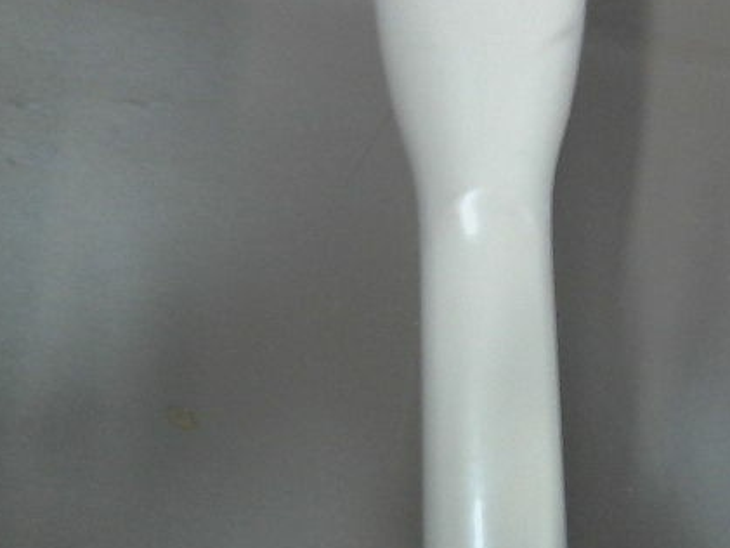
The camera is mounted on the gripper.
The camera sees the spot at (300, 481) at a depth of 26.9 centimetres.
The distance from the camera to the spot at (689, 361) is 26.9 centimetres.
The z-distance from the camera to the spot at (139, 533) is 26.9 centimetres.
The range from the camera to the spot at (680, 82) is 27.1 centimetres.
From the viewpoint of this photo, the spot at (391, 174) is 27.1 centimetres away.
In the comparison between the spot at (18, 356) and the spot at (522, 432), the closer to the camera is the spot at (522, 432).
